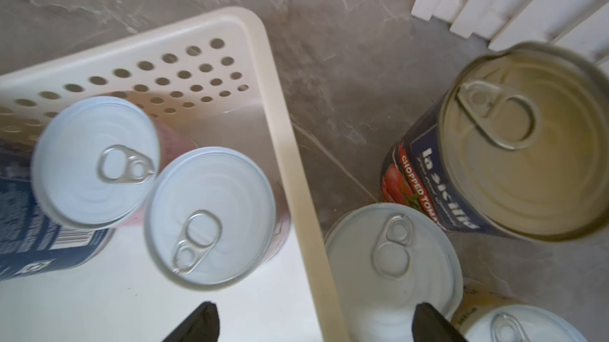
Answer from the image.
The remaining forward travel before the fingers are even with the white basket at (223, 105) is 14.6 centimetres.
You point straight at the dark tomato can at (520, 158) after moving 7.9 centimetres to the right and 5.2 centimetres up.
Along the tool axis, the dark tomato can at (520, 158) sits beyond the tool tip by 2.5 centimetres.
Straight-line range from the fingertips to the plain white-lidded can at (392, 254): 5.8 centimetres.
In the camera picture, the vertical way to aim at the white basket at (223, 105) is up.
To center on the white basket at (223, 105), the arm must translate left.
